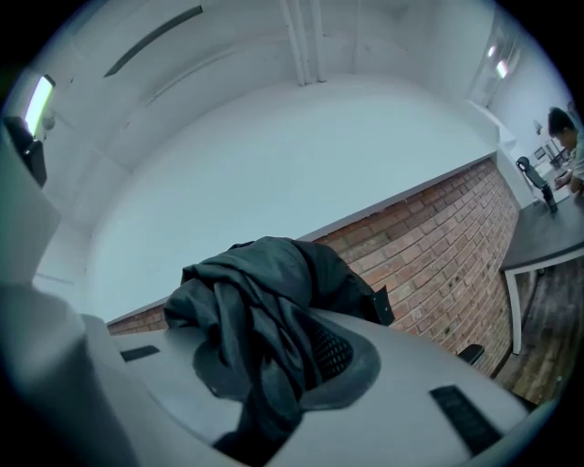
pixel (212, 220) distance to camera - 51 cm
pixel (314, 152) or pixel (288, 124) in front - Pixel (314, 152)
farthest of pixel (368, 248) and pixel (184, 186) - Pixel (184, 186)
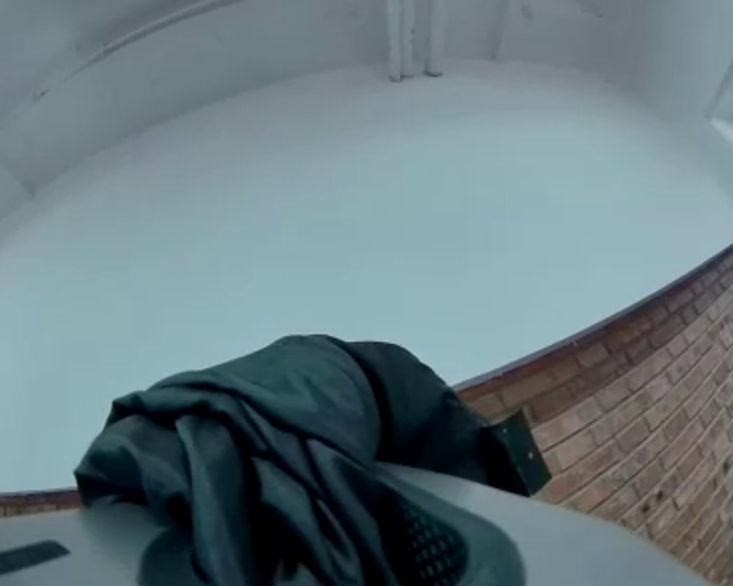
pixel (324, 70) distance to camera - 130 cm
pixel (476, 246) or pixel (371, 179) in front - Pixel (476, 246)
farthest of pixel (452, 76) and pixel (290, 185) - Pixel (452, 76)
